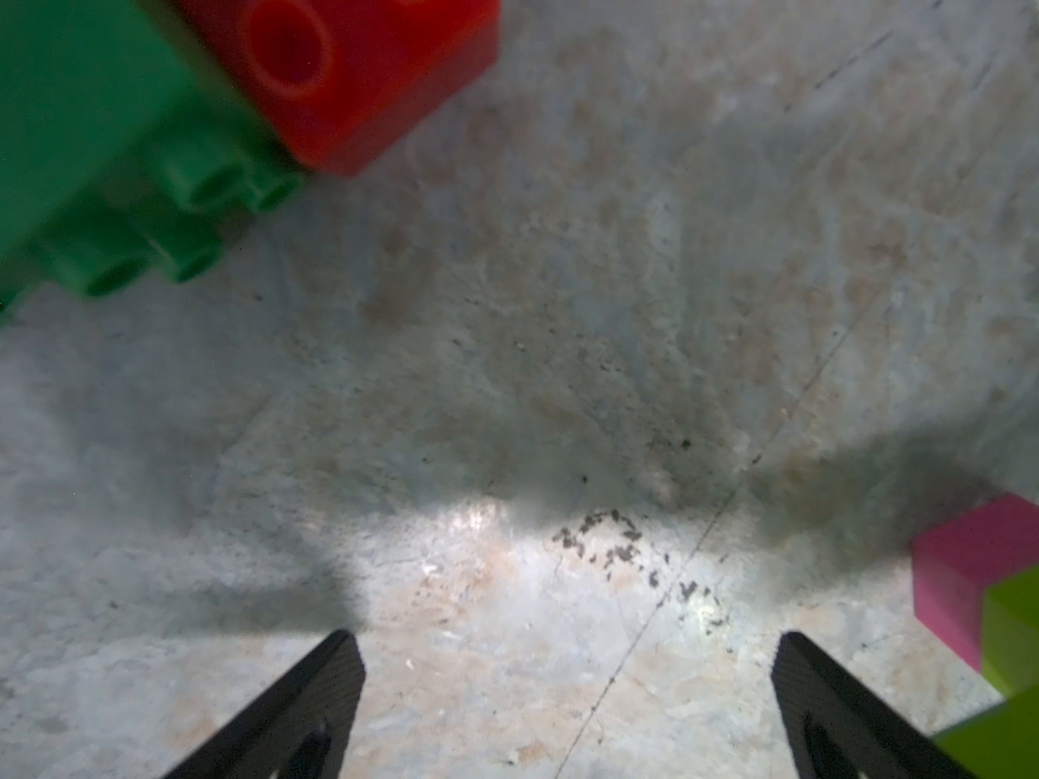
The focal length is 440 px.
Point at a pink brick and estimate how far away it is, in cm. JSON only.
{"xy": [1010, 533], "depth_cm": 11.2}
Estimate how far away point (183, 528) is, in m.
0.088
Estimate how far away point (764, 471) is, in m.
0.107
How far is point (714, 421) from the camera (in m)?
0.100
